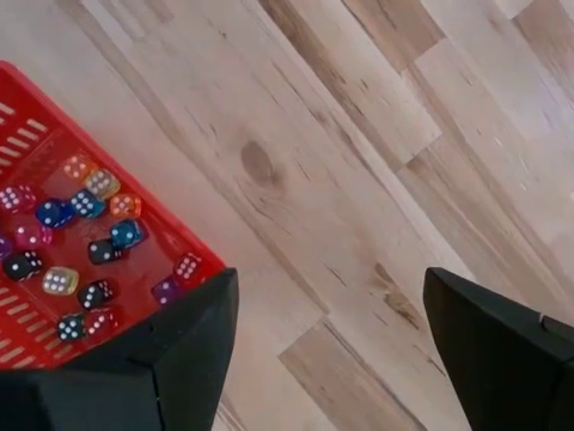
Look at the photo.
Q1. How much farther from the viewer is the spot at 337,292 than the spot at 507,402?
A: 6 cm
B: 3 cm
C: 18 cm
D: 10 cm
A1. C

Q2. please estimate depth for the spot at 201,127
A: 25 cm
B: 12 cm
A2. A

Q3. Need depth of the spot at 126,241 from the camera.
A: 71 cm
B: 23 cm
C: 40 cm
D: 13 cm
A3. B

Q4. Checking: how far is the spot at 508,198 from my camera right now?
A: 14 cm
B: 26 cm
A4. B

Q5. Is the camera more than 10 cm away from the spot at 439,30?
A: No
B: Yes
A5. B

